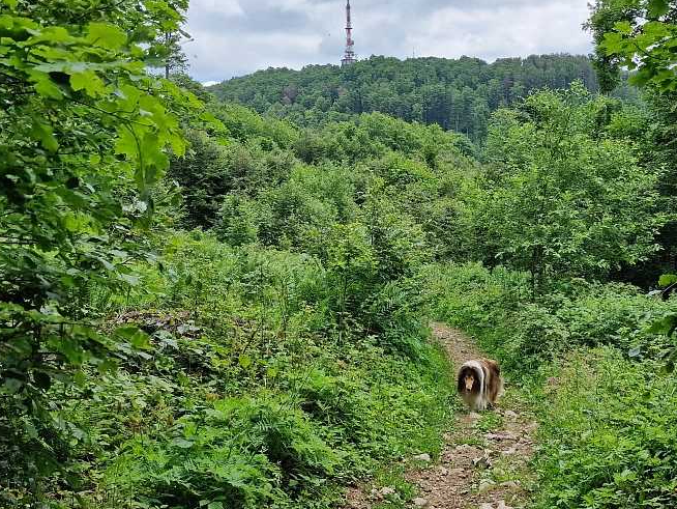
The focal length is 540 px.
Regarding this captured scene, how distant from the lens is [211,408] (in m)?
6.19

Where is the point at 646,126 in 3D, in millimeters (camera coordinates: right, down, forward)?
(13500, -5548, 21562)

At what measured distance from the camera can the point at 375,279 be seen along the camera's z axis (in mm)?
10757

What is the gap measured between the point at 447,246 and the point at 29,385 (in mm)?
23121

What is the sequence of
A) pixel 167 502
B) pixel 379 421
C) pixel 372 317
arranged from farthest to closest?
pixel 372 317
pixel 379 421
pixel 167 502

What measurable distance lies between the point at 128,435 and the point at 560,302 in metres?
10.8

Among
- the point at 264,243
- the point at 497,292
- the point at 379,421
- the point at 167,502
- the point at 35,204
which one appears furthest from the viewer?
the point at 264,243

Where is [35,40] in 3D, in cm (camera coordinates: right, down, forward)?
(-89, -64, 167)

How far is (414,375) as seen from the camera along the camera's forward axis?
994cm

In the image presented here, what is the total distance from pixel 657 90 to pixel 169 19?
3.51 metres

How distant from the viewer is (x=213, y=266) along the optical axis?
10.3m

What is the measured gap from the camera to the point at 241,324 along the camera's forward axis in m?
8.37

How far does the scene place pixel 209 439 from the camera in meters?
5.51

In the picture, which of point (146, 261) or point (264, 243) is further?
point (264, 243)

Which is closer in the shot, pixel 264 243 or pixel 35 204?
pixel 35 204

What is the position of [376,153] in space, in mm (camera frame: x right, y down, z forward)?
(3773, -9818, 51365)

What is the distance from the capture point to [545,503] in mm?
5676

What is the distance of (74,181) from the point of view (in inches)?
97.8

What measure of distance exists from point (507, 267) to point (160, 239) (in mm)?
12533

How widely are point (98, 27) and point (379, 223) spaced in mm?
9485

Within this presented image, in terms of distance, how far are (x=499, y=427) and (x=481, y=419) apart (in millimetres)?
351

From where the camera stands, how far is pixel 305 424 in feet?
21.6

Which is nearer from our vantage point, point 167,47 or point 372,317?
point 167,47
